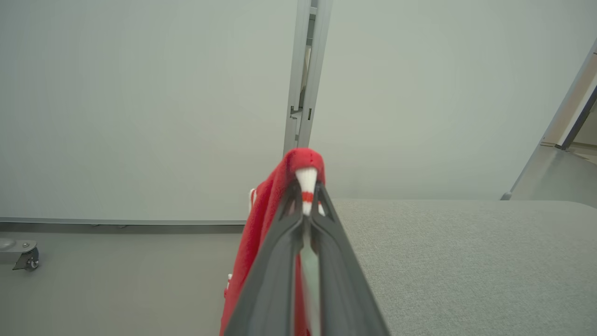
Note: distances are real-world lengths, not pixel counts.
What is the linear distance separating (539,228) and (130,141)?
3.439 ft

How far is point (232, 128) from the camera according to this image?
68.4cm

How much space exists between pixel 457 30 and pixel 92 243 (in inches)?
52.90

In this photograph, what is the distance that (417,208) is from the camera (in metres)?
0.52

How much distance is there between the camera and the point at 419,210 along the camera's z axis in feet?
1.68

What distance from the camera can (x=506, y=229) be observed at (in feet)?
1.53

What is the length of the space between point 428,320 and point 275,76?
24.29 inches

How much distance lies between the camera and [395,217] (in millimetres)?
478

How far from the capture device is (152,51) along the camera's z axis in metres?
0.56

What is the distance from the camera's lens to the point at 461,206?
21.52 inches

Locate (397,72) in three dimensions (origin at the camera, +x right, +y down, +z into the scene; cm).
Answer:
(30.1, -28.7, 69.0)

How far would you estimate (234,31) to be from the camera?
575mm

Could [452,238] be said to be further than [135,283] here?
No

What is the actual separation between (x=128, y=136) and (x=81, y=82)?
170 mm

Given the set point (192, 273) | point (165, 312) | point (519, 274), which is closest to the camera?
point (519, 274)

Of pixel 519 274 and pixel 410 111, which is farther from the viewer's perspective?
pixel 410 111

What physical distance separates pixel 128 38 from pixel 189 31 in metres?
0.14

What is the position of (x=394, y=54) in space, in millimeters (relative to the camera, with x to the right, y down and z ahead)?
(282, -331, 665)

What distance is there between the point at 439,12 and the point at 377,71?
0.23m

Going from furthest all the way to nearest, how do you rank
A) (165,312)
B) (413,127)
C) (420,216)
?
(413,127), (165,312), (420,216)

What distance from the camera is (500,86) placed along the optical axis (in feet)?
2.49

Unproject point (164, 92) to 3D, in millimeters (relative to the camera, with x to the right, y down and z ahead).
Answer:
(-359, -202, 609)

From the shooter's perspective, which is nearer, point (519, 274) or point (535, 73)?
point (519, 274)
